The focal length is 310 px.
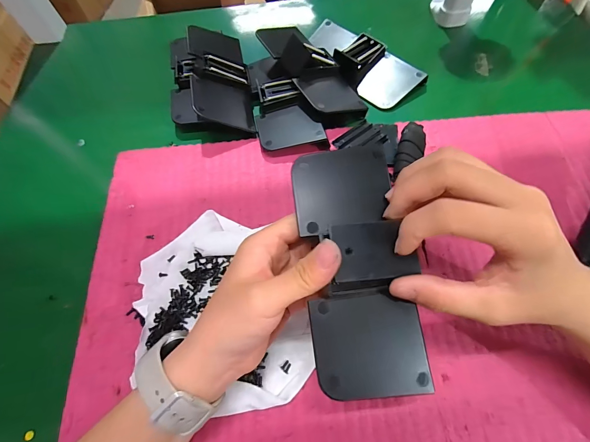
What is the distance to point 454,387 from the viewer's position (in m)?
0.242

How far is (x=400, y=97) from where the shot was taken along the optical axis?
377mm

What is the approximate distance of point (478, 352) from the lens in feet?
0.828

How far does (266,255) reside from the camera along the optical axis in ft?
0.650

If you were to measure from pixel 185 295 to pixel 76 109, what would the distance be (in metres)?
0.402

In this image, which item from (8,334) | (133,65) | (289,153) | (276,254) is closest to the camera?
(276,254)

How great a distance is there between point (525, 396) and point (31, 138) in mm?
626

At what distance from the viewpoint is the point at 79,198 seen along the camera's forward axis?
1.628 feet

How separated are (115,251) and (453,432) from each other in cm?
32.7

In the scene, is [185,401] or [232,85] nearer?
[185,401]

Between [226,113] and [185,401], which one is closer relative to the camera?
[185,401]

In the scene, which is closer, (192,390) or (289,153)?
(192,390)

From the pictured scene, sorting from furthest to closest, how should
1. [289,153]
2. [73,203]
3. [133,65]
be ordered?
[133,65]
[73,203]
[289,153]

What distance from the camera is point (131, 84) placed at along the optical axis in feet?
1.824

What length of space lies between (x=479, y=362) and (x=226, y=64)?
1.312ft

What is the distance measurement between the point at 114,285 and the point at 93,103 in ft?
1.229

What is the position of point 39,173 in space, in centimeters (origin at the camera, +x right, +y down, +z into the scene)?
(-36.2, -6.7, 43.4)

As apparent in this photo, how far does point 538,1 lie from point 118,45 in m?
0.663

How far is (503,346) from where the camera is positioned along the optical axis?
252 millimetres

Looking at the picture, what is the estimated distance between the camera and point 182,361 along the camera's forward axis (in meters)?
0.190

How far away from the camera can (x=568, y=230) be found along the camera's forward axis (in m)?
0.296

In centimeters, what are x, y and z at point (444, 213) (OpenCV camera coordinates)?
(7.8, -0.4, 15.9)

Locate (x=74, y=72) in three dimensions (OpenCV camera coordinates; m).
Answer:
(-0.341, -0.230, 0.473)
